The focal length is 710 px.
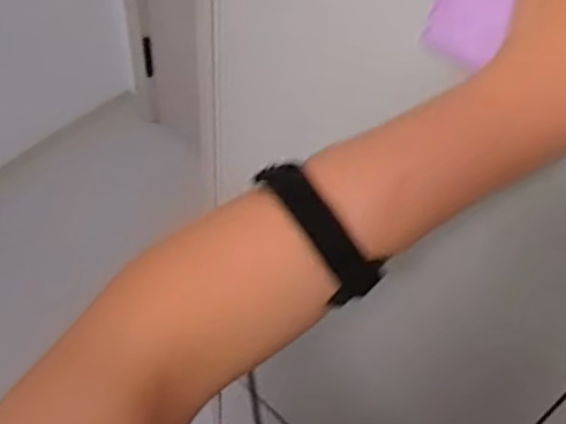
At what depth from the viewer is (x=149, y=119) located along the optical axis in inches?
75.38

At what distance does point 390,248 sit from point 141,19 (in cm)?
148.0

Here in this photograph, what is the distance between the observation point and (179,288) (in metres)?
0.345

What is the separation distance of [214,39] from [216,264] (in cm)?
27.1

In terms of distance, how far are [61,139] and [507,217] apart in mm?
1620

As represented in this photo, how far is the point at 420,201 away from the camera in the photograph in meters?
0.341

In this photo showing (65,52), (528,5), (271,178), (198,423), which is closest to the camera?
(528,5)

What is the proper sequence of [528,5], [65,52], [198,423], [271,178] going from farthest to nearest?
[65,52] > [198,423] > [271,178] > [528,5]

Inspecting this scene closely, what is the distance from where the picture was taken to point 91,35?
184.0 cm

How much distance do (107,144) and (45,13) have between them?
39.9 cm

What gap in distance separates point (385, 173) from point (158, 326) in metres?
0.129

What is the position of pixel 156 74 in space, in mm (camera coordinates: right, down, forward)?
(-331, -357, 1842)

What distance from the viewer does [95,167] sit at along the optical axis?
1972 millimetres

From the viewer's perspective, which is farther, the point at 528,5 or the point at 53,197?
the point at 53,197

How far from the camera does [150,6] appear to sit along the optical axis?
1696 mm

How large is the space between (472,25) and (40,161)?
5.533 ft

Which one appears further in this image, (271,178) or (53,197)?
(53,197)

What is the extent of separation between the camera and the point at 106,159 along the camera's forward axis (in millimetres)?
1971

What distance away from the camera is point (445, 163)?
0.334 meters

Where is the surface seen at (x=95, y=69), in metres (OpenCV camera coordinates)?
(-0.510, -0.385, 1.905)

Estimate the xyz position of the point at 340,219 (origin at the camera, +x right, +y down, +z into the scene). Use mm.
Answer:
(27, 4, 342)

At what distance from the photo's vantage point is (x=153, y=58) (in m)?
1.801
